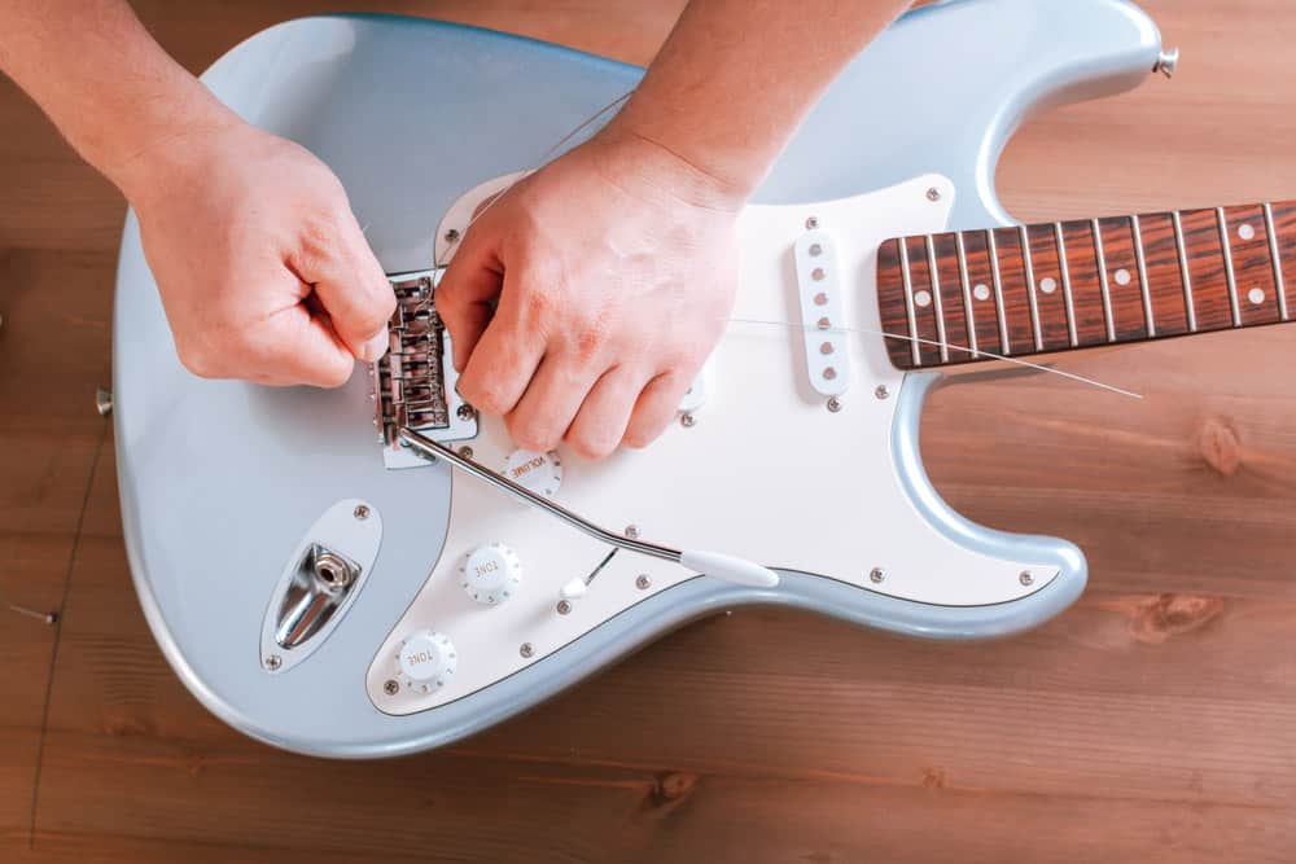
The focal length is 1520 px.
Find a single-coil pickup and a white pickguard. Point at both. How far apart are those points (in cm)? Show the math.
Single-coil pickup: at (822, 314), depth ≈ 68.5 cm
White pickguard: at (719, 476), depth ≈ 67.6 cm
Offset across the image ≈ 8.6 cm
Depth offset = 68.5 - 67.6 = 0.9 cm
Distance = √(offset across the image² + depth offset²) = √(8.6² + 0.9²) = 8.6 cm
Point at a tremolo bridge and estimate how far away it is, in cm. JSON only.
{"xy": [416, 376], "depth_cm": 68.6}
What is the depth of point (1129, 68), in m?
0.703
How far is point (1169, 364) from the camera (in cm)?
80.1
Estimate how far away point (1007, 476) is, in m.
0.793
